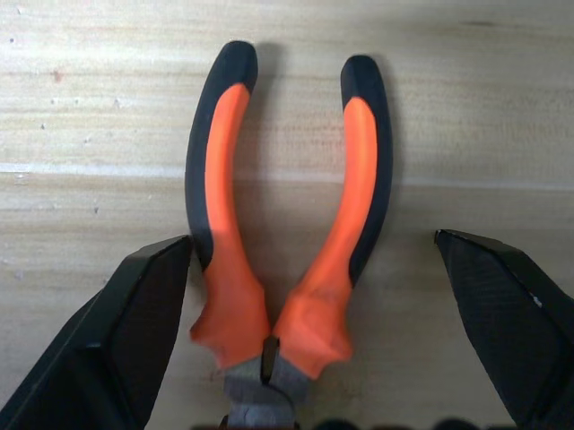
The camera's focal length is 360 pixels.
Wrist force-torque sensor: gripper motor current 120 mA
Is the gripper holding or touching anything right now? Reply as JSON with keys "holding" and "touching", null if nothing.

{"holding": null, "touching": null}

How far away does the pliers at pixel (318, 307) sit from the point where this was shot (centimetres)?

9.1 cm.

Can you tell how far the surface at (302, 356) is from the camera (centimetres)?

9.0 cm.

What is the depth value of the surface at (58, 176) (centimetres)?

10.6 cm.

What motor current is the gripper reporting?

The gripper motor current is 120 mA.

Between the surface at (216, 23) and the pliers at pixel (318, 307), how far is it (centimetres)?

9.3 cm.

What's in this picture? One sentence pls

A pair of pliers with orange and black handles lies on a light wooden surface, with black gripper fingers at the left and right edges.

